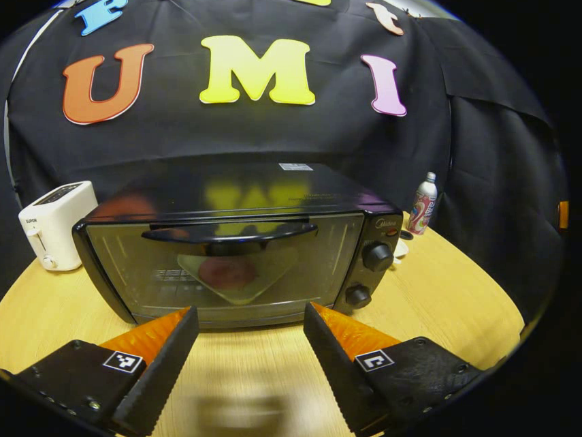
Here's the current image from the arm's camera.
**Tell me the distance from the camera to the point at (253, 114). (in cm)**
55

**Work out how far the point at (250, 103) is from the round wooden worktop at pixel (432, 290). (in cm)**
68

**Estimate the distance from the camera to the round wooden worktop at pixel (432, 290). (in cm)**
34

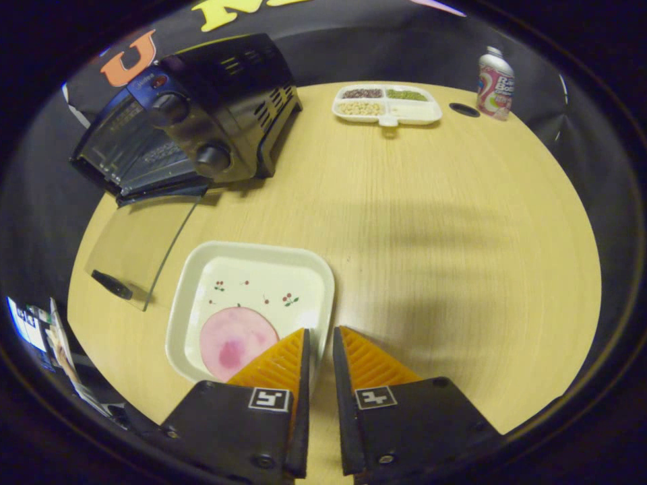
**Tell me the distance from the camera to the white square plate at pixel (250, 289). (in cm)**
17

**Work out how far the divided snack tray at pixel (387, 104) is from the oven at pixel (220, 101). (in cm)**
23

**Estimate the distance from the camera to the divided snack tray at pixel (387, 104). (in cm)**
24

